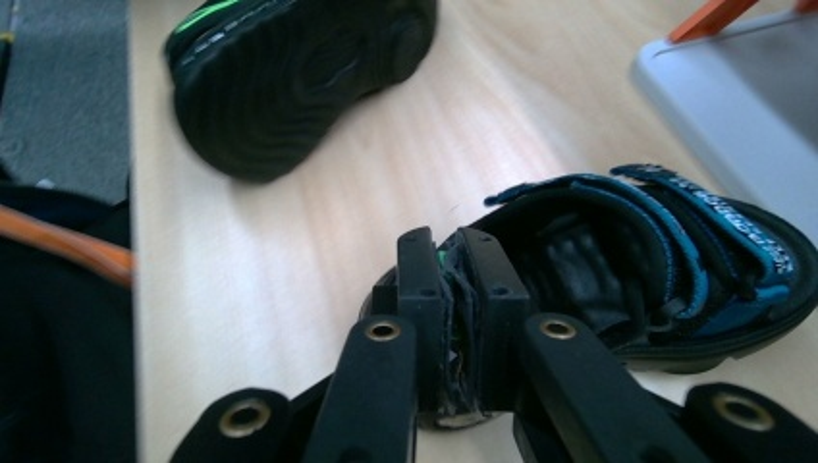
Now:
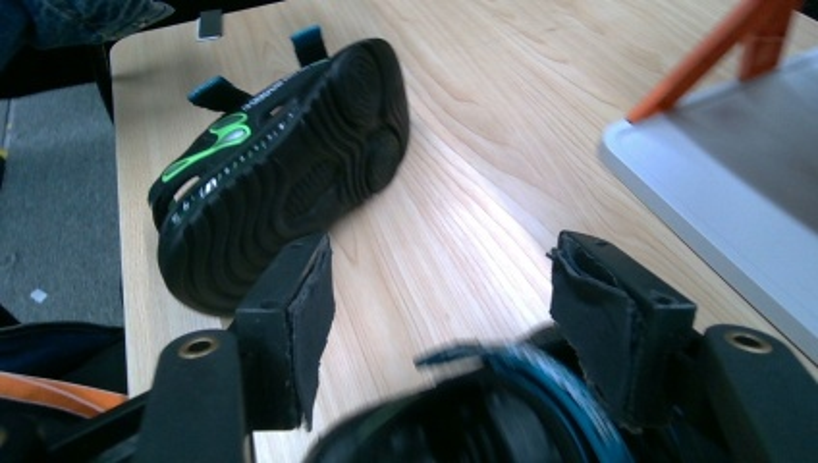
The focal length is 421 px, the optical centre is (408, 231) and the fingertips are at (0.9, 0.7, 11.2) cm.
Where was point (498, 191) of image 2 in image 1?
[522, 97]
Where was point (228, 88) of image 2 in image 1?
out of view
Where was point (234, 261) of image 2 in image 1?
[248, 116]
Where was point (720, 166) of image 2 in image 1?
[755, 96]
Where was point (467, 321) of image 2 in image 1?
[475, 211]
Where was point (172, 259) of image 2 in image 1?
[186, 99]
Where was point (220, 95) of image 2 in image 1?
out of view
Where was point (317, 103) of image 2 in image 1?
out of view
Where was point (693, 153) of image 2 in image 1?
[730, 79]
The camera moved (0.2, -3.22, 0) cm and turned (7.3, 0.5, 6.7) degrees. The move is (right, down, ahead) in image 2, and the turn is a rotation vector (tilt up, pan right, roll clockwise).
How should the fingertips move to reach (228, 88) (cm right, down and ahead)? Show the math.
In image 1: out of view, so can't triangulate
Estimated depth ≈ 20.7 cm
Right of the camera = (x - centre x) × depth / focal length = (228 - 408) × 20.7 / 421 = -8.9 cm
Down from the camera = (y - centre y) × depth / focal length = (88 - 231) × 20.7 / 421 = -7.0 cm
From the fingertips = (right, down, depth) - fingertips = (-8.9, -7.0, 20.7) - (0.9, 0.7, 11.2) = (-9.8, -7.7, 9.5) cm
Would closing now pinch that exact spot? no
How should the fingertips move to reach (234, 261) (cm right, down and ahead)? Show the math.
In image 1: (248, 116)
Lens distortion: small
With the camera's turn undone = (248, 116) rotated by (-7.3, -0.5, -6.7) degrees = (239, 191)
Shift in y = 191 - 261 = -70 px
Pixels from centre = 191 - 231 = -40 px
Depth = (focal length × move down - pixels from centre × move ahead) / shift = (421 × (-3.22) - (-40) × 0) / (-70) = (-1355.62 - 0) / (-70) = -1355.62 / (-70) = 19.4 cm
Right of the camera = (x - centre x) × depth / focal length = (234 - 408) × 19.4 / 421 = -8.0 cm
Down from the camera = (y - centre y) × depth / focal length = (261 - 231) × 19.4 / 421 = 1.4 cm
From the fingertips = (right, down, depth) - fingertips = (-8.0, 1.4, 19.4) - (0.9, 0.7, 11.2) = (-8.9, 0.7, 8.2) cm
Would closing now pinch that exact spot? no
